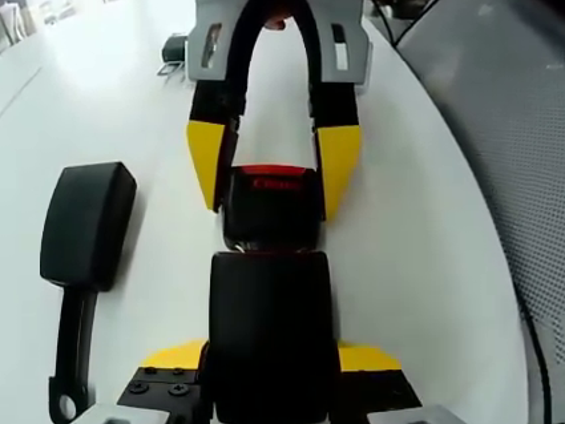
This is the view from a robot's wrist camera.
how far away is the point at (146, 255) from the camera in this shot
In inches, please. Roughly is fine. It's 6 in away.
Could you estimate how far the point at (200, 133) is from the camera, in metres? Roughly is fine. The camera is 0.14 m from the point at (200, 133).
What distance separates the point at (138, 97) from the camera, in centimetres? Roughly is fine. The point at (138, 97) sits about 22 cm away.
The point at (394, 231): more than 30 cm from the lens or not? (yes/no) No.
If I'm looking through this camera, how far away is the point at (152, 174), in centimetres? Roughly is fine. Maybe 17 cm.
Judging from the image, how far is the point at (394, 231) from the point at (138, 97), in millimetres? It's about 243 mm.
